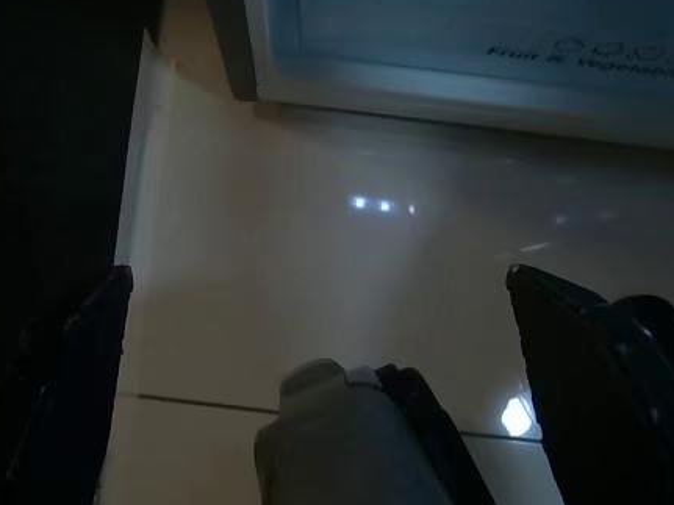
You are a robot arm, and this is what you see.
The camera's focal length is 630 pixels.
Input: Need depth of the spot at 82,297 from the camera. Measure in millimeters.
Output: 87 mm
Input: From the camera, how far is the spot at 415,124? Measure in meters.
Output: 0.551 m
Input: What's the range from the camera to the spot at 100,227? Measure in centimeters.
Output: 52.4 cm
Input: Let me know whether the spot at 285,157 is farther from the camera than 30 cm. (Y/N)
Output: Y
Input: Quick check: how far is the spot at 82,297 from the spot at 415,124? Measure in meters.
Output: 0.491 m
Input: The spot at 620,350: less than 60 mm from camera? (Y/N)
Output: N
